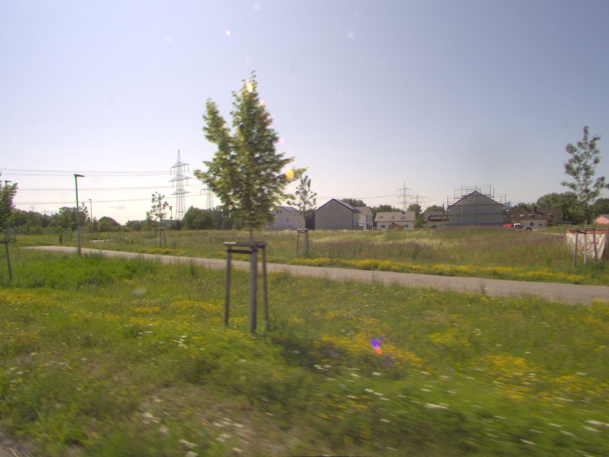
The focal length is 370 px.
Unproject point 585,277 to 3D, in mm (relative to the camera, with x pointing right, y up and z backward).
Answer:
(10486, -1746, -13330)

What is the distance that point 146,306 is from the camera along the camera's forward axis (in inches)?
402

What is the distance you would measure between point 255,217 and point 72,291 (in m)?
8.38

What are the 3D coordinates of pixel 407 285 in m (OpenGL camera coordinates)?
(3.65, -1.94, -13.10)

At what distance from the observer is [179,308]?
9450mm

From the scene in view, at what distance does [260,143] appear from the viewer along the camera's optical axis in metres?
6.35

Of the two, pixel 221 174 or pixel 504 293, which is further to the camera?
pixel 504 293

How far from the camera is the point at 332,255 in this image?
21.9 metres

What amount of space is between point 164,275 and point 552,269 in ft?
54.4

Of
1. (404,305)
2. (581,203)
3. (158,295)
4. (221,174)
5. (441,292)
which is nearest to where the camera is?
(221,174)

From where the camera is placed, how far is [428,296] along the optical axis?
1042 centimetres

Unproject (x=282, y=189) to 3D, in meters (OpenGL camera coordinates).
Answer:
(-0.38, 0.64, -6.50)

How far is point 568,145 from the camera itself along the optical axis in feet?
47.2

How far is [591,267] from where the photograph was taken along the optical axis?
1405 centimetres

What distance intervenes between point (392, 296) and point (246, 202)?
5.75 meters

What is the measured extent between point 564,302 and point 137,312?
10549mm

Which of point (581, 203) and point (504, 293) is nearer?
point (504, 293)

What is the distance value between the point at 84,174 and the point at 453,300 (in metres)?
24.9

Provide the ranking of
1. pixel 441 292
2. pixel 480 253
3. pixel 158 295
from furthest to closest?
1. pixel 480 253
2. pixel 158 295
3. pixel 441 292

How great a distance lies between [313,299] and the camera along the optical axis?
11082 millimetres

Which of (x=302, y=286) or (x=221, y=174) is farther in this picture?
(x=302, y=286)

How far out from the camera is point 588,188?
1460cm

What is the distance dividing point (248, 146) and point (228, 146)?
13.0 inches
